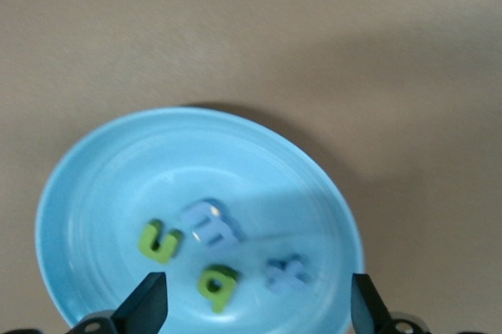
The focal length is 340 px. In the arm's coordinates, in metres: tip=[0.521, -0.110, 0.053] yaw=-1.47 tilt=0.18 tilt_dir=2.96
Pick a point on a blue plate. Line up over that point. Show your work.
Blue plate: at (86, 180)
Going straight down, the gripper lands at: (268, 240)
Gap right in the image ≈ -0.110 m
Gap up in the image ≈ 0.044 m
Image right, in the arm's axes = (cos(yaw), sin(yaw)) = (cos(-1.47), sin(-1.47)) = (0.101, -0.995)
Image up, in the arm's axes = (-sin(yaw), cos(yaw)) = (0.995, 0.101)
Move = gap right × image right + gap up × image up = -0.110 × (0.101, -0.995) + 0.044 × (0.995, 0.101) = (0.033, 0.114) m
Target = tip + move = (0.521, -0.110) + (0.033, 0.114) = (0.554, 0.004) m
Length of the move = √(0.033² + 0.114²) = 0.119 m
Lined up before moving (within 0.02 m)? 0.119 ≥ 0.02, so no
